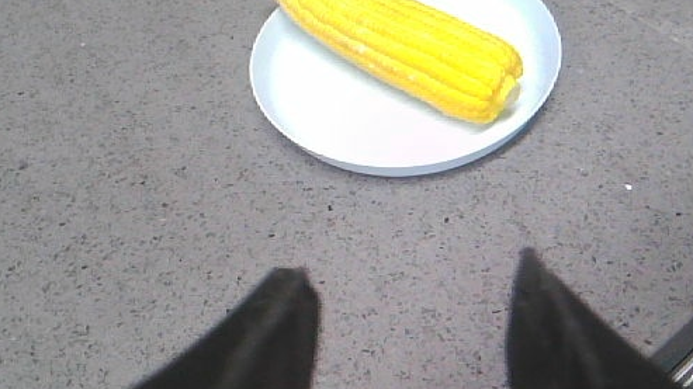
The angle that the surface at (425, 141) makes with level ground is 1°.
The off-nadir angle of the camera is 38°.
